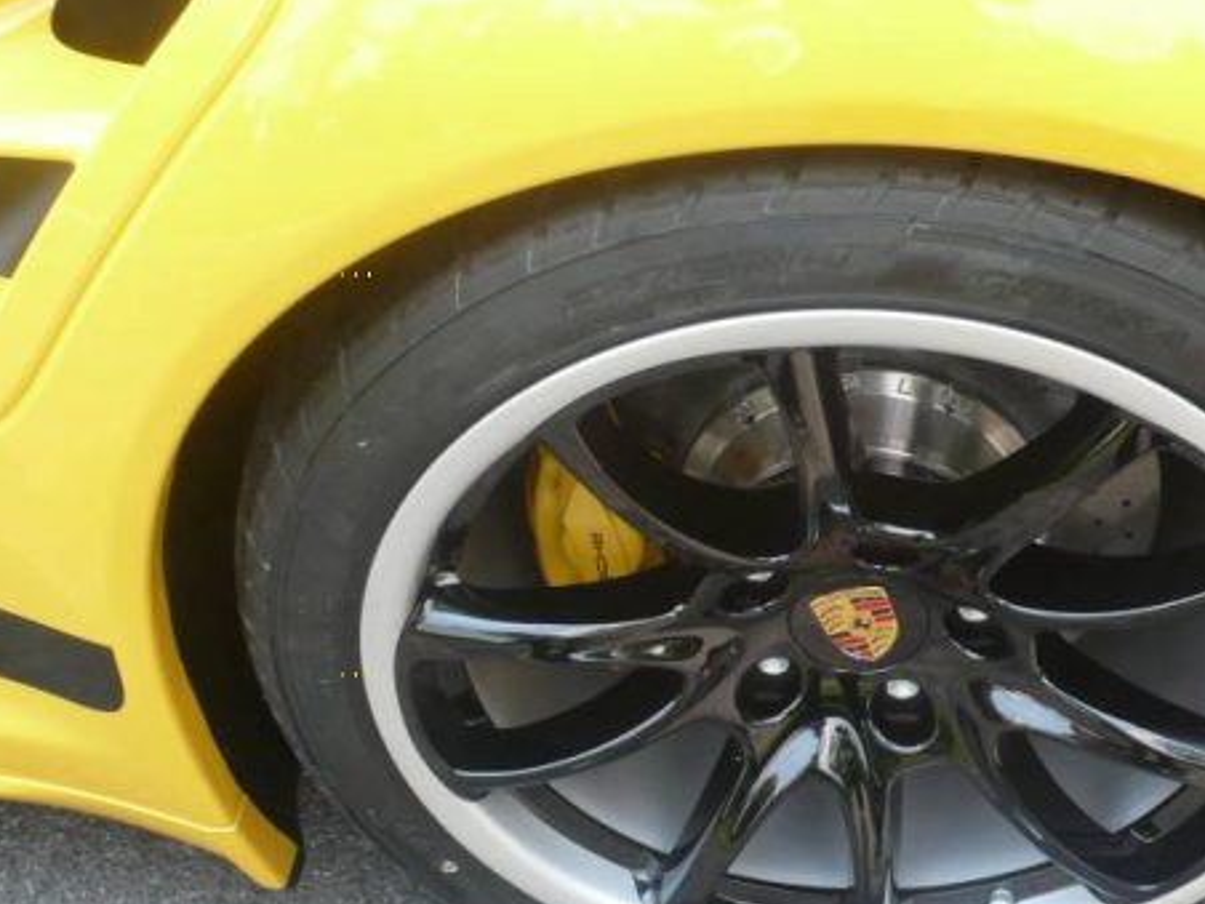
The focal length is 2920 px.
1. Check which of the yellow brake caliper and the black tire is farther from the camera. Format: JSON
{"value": "yellow brake caliper"}
